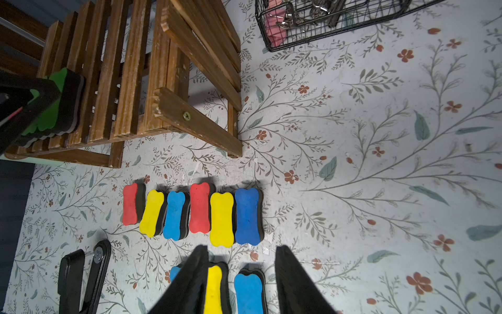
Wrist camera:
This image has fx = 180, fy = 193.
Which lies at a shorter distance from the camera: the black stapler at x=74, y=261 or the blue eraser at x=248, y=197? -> the blue eraser
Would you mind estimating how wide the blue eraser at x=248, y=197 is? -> 3.5 centimeters
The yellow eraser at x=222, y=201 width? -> 3.2 centimeters
